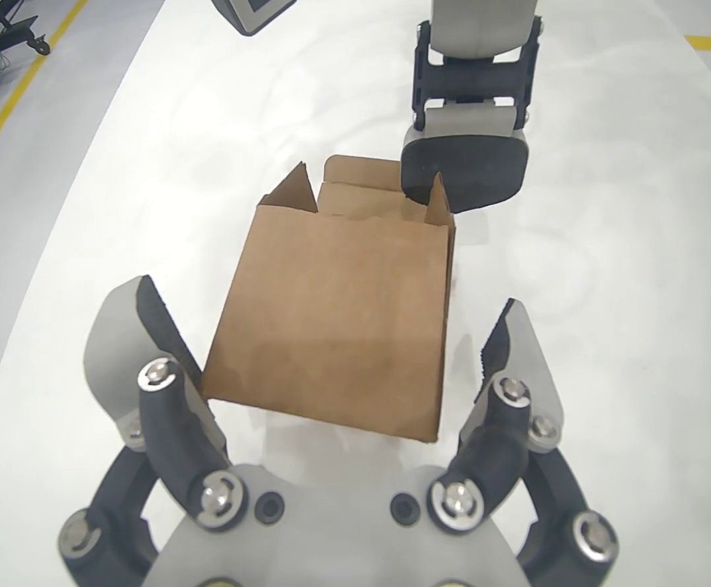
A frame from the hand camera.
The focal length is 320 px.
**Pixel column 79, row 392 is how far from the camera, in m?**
0.186 m

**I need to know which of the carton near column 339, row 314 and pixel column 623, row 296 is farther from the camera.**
pixel column 623, row 296

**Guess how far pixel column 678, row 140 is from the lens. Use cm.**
24.0 cm

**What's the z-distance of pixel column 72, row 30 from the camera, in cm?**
161.0 cm

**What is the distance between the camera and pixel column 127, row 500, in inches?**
2.6 in

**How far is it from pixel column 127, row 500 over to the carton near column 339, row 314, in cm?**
7.1 cm

